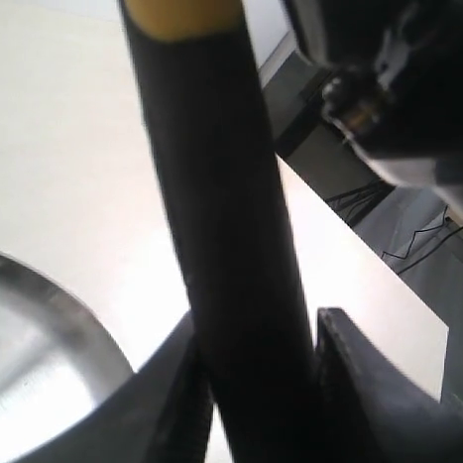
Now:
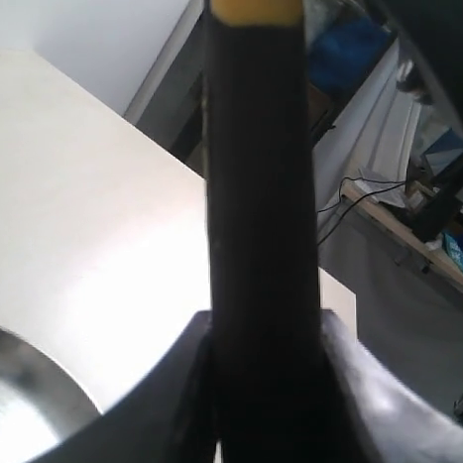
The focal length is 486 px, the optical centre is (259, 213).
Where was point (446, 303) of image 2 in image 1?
out of view
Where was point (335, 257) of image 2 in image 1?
[429, 283]
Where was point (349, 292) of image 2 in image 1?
[440, 323]
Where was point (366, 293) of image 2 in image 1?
[458, 329]
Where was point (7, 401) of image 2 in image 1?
[56, 364]
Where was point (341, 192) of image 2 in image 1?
[446, 214]
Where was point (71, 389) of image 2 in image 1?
[122, 365]
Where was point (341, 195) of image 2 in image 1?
[445, 218]
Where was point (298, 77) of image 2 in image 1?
moved
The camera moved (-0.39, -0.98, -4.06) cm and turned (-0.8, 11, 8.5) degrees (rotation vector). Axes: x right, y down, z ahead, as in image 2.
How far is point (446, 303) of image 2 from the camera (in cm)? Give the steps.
Match in image 1: out of view, so can't triangulate
Depth by eye ≈ 174.4 cm
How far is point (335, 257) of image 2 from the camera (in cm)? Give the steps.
Match in image 1: (429, 283)
Lens distortion: small
Without the rotation = (429, 283) rotated by (0.8, -11, -8.5) degrees = (337, 255)
Parallax in x = 337 − 335 = 2 px, too small to triangulate
Depth by eye ≈ 179.0 cm
